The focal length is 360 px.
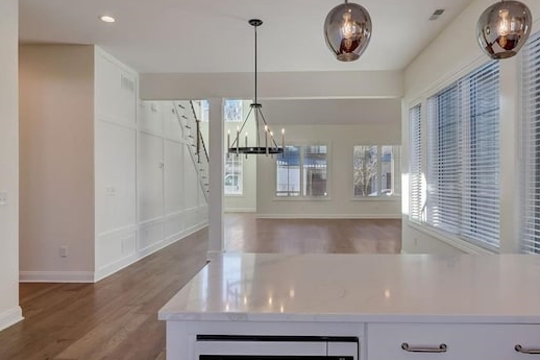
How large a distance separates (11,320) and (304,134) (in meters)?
9.35

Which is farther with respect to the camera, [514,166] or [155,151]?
[155,151]

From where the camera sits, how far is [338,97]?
5.72 metres

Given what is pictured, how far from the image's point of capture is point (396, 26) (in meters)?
3.83

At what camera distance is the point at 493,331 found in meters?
1.07

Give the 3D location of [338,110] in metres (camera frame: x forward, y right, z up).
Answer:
(10.45, 2.03, 2.07)

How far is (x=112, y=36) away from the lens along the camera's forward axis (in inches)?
170

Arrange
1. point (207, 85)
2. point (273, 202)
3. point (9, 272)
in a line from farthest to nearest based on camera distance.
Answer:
point (273, 202), point (207, 85), point (9, 272)

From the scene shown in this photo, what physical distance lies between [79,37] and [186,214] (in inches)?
178

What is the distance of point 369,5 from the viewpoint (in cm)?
333

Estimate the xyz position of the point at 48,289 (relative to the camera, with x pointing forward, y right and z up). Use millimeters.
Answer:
(4401, -2581, -1281)

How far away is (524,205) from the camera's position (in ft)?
8.41

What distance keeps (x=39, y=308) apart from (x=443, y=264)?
153 inches

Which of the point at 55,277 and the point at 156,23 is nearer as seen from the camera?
the point at 156,23

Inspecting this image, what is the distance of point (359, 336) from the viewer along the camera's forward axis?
3.68 feet

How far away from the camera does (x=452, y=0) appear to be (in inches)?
126

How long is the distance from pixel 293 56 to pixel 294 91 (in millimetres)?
786

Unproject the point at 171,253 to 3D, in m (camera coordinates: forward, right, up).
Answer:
(6.36, -1.69, -1.26)

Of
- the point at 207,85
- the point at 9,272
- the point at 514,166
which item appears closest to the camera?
the point at 514,166

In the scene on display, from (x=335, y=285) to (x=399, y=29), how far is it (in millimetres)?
3488

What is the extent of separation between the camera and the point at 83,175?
4.67 metres

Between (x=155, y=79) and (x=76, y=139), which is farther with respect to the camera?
(x=155, y=79)

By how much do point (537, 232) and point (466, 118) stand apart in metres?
1.51
